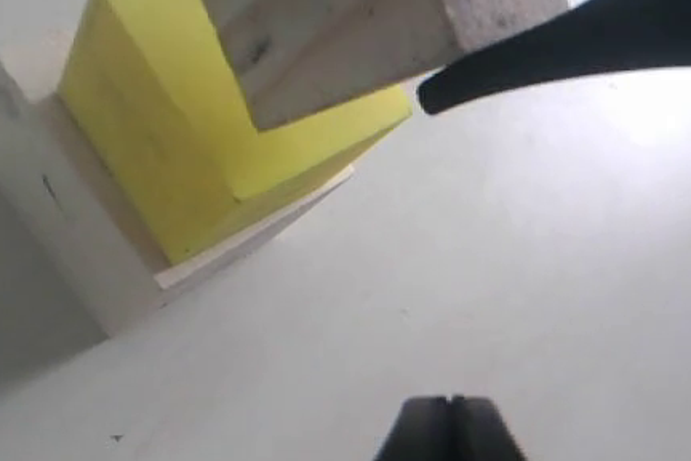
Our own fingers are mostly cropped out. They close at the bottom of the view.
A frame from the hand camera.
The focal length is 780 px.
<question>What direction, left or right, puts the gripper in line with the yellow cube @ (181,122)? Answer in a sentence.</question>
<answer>To center on the yellow cube @ (181,122), the arm must translate left.</answer>
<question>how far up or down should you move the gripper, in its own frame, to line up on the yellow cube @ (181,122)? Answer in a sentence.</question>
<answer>In the tool frame, the vertical correction needed to align with the yellow cube @ (181,122) is 1.3 in up.</answer>
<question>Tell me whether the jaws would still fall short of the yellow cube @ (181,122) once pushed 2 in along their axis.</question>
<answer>yes</answer>
